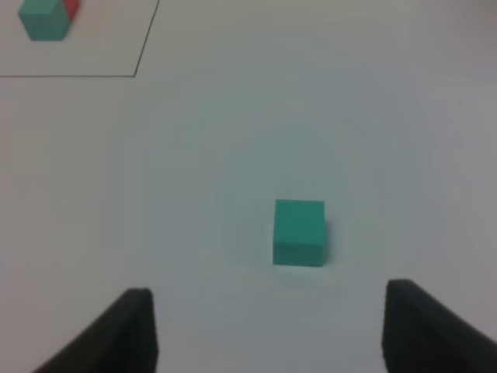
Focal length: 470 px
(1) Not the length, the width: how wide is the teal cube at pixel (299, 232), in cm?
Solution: 4.2
